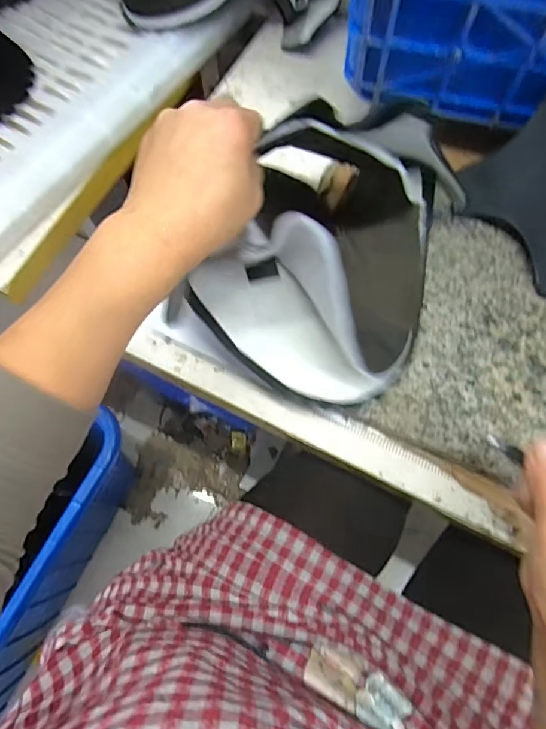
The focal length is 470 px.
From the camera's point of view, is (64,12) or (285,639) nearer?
(285,639)

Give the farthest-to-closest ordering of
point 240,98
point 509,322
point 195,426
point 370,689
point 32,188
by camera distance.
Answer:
point 195,426 > point 240,98 > point 32,188 > point 509,322 > point 370,689

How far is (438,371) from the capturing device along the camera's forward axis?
429mm

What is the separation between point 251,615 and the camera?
1.365 feet

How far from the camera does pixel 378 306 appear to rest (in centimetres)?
41.9

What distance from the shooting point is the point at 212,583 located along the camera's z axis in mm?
445

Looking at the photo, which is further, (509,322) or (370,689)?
(509,322)

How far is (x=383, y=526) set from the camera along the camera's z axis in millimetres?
494

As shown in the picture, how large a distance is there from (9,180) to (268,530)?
46.5 centimetres

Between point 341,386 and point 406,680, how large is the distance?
27.1 cm

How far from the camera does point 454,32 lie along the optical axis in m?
0.399

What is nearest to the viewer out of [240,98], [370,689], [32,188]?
[370,689]

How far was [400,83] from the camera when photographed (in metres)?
0.466

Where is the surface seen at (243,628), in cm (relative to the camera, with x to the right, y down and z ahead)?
(-2.6, 23.0, 41.1)

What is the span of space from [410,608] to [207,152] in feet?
1.398

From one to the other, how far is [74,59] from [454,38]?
0.460 m

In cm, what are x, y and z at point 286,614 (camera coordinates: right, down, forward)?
(1.2, 22.5, 42.6)

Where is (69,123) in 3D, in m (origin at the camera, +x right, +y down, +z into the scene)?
(-0.233, -0.275, 0.540)

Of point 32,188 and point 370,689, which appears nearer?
point 370,689

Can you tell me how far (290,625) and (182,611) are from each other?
97 mm

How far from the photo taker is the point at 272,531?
1.534 feet

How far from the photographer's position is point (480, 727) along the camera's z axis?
15.99 inches

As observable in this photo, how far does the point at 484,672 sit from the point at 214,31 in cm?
75.4
